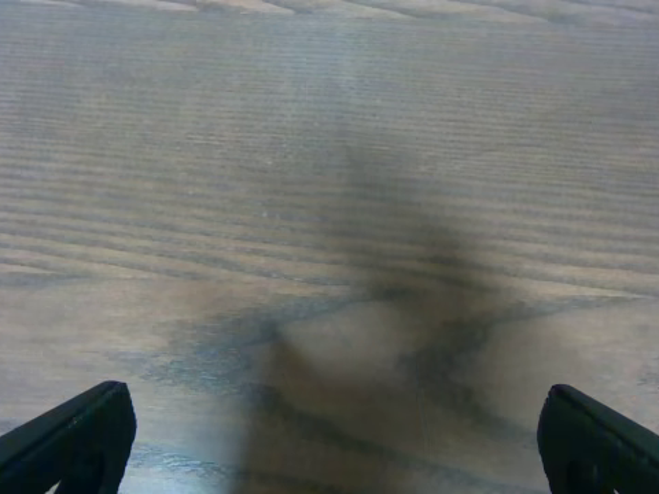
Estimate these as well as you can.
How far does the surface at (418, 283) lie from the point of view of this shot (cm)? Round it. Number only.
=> 20
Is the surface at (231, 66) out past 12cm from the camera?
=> yep
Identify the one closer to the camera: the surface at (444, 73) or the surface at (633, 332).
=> surface at (633, 332)
